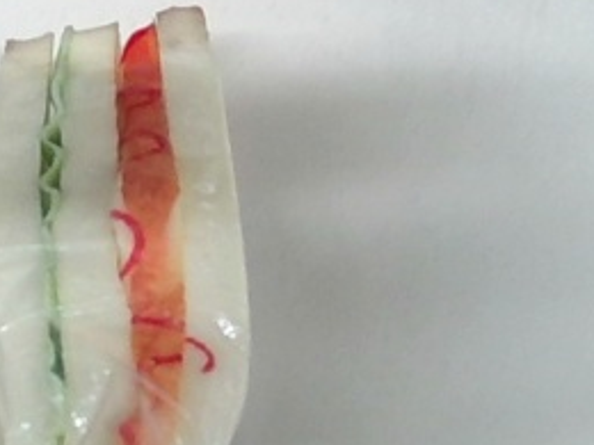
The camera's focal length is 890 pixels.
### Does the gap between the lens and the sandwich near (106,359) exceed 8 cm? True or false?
true

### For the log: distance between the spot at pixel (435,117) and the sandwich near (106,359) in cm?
16.0

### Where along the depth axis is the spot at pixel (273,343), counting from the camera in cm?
28.5

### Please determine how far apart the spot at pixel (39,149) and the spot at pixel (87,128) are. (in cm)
1.1

